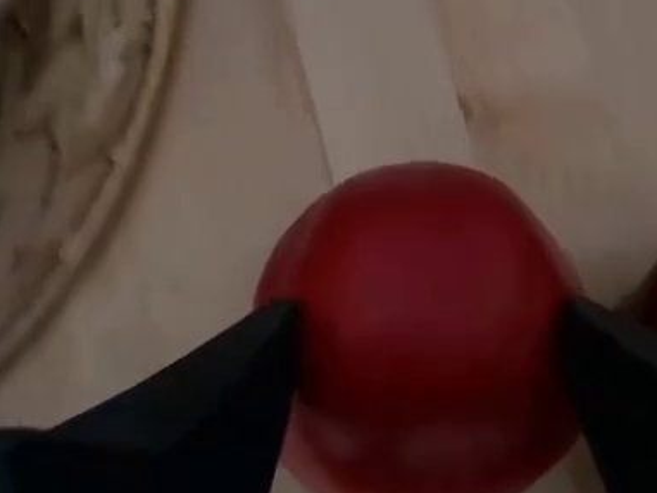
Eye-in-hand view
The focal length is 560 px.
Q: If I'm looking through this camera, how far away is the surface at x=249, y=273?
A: Maybe 0.182 metres.
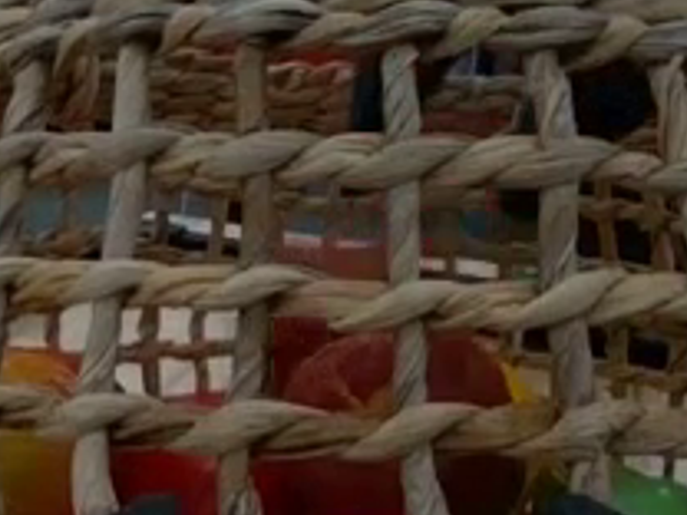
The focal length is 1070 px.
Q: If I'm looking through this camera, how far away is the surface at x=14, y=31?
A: Maybe 0.206 metres.
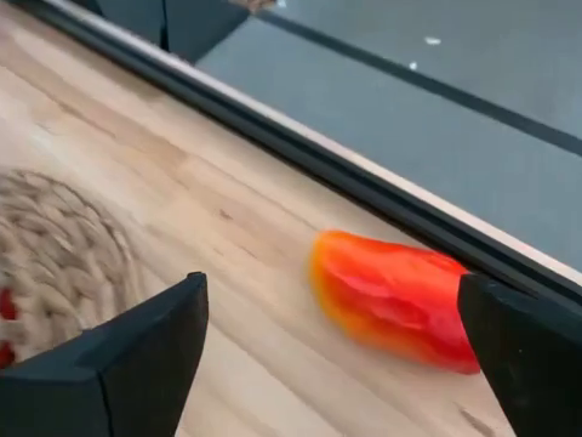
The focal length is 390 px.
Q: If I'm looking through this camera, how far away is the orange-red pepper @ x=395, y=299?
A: Maybe 0.218 metres.
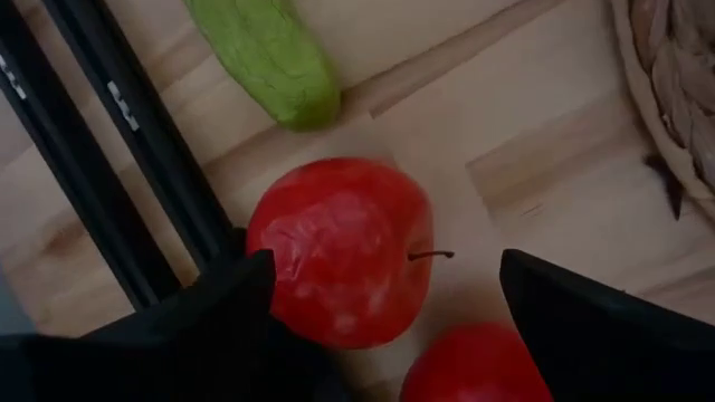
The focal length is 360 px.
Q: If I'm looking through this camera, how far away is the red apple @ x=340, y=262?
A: Maybe 0.127 metres.
